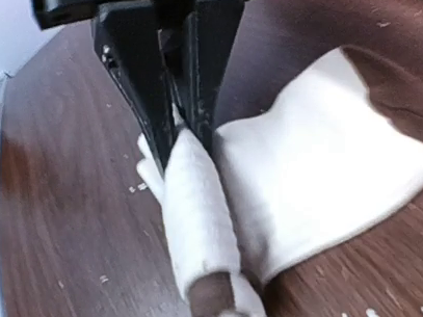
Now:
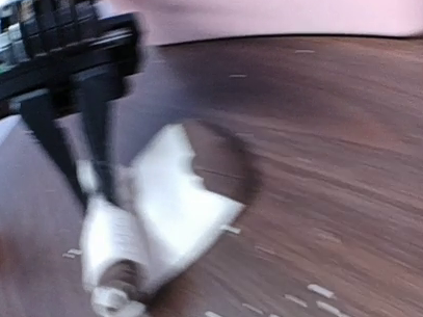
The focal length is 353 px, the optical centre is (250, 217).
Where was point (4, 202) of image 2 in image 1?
[39, 112]
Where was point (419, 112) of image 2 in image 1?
out of view
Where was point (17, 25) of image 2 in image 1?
out of view
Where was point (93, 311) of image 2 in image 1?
[166, 271]
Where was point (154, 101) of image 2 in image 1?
[264, 28]
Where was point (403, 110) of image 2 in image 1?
out of view
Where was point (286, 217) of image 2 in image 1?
out of view
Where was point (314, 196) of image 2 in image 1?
out of view
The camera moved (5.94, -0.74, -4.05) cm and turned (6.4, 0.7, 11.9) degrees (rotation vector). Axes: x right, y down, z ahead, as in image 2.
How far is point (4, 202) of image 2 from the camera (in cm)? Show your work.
Match in image 1: (39, 112)
Lens distortion: too large to triangulate
Depth by eye ≈ 34.9 cm
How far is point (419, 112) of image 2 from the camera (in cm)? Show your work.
Match in image 1: out of view, so can't triangulate
Depth by eye ≈ 14.4 cm
